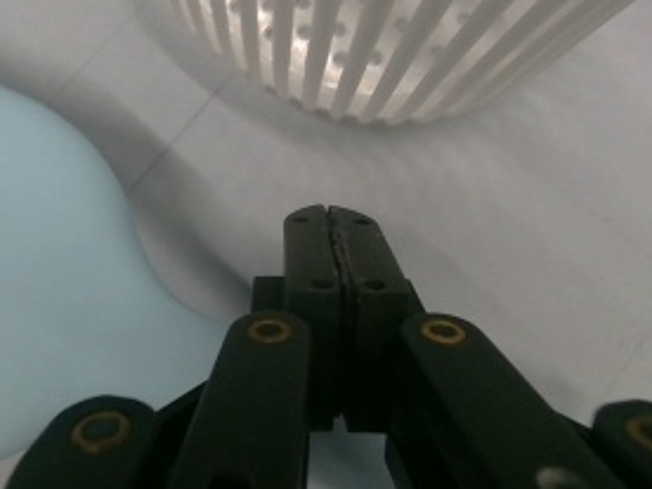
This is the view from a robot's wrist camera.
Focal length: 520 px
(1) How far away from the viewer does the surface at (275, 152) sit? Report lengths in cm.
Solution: approximately 12.7 cm
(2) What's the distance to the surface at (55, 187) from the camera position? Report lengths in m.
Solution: approximately 0.090 m
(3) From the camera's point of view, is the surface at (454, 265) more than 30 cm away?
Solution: nope
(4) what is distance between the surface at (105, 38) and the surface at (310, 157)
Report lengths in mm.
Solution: approximately 61 mm
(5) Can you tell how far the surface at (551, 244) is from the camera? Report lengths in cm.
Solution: approximately 13.1 cm
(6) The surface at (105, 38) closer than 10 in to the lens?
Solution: yep
